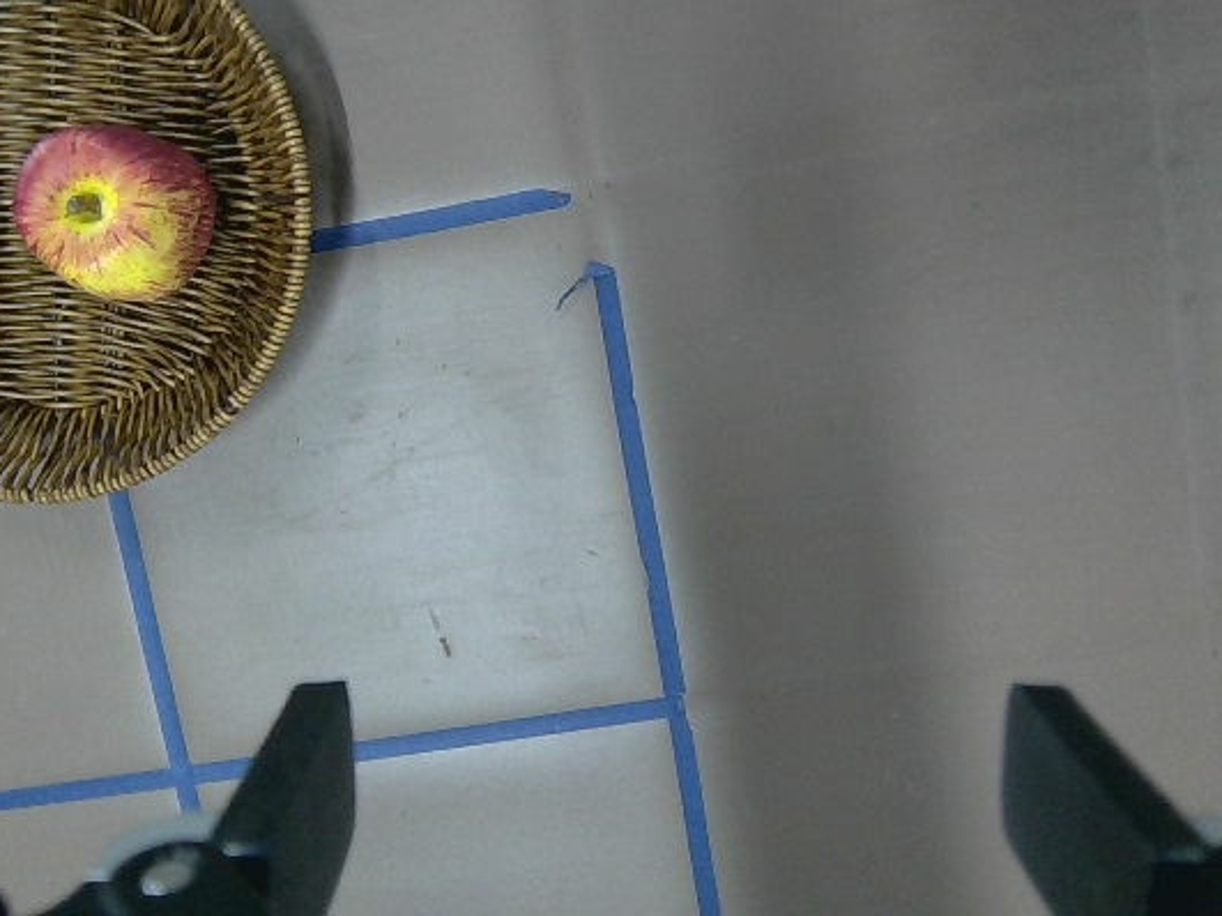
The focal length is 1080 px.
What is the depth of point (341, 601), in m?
0.485
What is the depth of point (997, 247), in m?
0.451
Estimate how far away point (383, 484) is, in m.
0.477
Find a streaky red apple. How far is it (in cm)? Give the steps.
Pixel: (113, 201)
Opposite edges: (87, 291), (140, 132)
Size in the image = √((140 - 87)² + (291 - 132)²) = 168 px
True size ≈ 6.3 cm
Depth = focal length · true size / size in the image = 1080 · 6.3 / 168 = 40.5 cm
